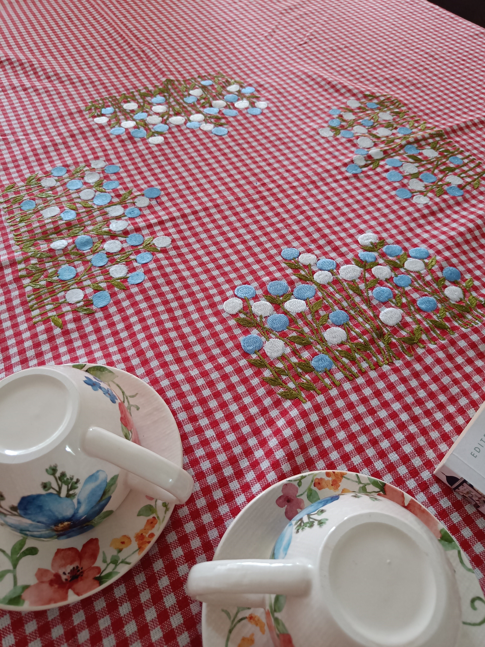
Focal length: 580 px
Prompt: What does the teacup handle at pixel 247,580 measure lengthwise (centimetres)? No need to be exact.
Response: Looks like 6 cm.

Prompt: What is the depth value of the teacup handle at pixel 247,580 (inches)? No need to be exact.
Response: 10 in from the camera.

